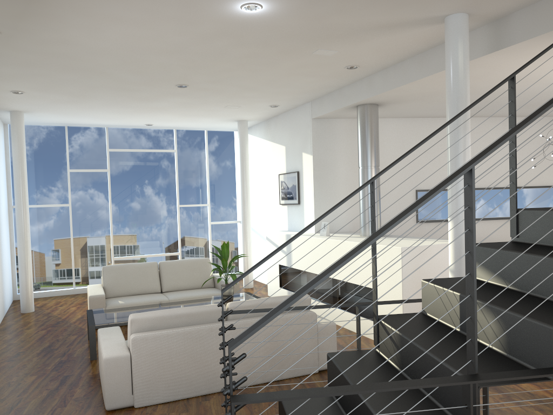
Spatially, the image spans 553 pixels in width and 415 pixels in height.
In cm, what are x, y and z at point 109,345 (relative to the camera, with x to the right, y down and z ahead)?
(-107, 81, 309)

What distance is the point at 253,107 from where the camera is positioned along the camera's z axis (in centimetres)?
589

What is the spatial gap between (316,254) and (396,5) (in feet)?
9.02

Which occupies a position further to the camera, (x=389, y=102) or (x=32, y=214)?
(x=32, y=214)

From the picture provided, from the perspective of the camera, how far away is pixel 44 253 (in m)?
6.76

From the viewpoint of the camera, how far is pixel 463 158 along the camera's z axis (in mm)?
3098

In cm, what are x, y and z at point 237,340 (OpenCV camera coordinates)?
(-11, 34, 135)

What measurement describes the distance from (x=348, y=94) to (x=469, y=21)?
1.80m

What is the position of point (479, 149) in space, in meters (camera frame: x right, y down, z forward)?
(2.53, -0.88, 5.97)

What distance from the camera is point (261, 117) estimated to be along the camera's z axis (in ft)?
21.8

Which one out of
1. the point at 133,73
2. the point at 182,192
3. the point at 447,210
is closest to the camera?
the point at 133,73

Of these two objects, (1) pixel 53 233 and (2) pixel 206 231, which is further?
(2) pixel 206 231

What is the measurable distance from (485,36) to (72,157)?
5667mm

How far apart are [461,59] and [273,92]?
2418mm

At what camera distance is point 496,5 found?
295 cm

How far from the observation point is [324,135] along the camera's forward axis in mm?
5692

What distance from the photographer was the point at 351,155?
18.9 ft

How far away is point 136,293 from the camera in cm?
546

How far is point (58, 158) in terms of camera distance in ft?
22.3

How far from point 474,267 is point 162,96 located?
173 inches

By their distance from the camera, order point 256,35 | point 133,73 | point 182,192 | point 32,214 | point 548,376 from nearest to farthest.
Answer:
point 548,376
point 256,35
point 133,73
point 32,214
point 182,192

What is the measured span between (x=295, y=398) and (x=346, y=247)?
10.7 feet

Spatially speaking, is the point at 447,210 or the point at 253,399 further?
the point at 447,210
